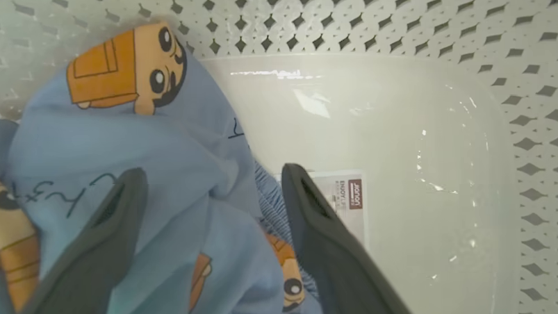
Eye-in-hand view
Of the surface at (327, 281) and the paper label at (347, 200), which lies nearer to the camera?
The surface at (327, 281) is the nearer one.
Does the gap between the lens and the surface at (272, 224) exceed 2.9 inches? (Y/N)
Y
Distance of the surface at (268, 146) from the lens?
Approximately 17.9 centimeters.
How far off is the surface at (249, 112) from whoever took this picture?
Estimated at 17.4 centimeters.
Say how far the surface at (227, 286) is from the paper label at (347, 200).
roughly 8.7 centimeters
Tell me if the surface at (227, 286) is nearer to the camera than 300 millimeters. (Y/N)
Y
